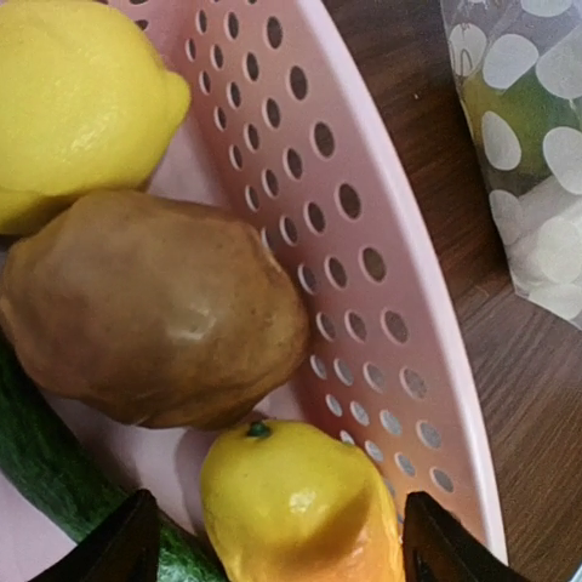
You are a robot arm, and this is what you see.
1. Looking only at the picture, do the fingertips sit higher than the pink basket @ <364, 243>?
no
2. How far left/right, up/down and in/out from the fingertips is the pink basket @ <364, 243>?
18 mm to the right, 62 mm up and 23 mm forward
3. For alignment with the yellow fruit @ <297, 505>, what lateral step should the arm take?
4 mm to the right
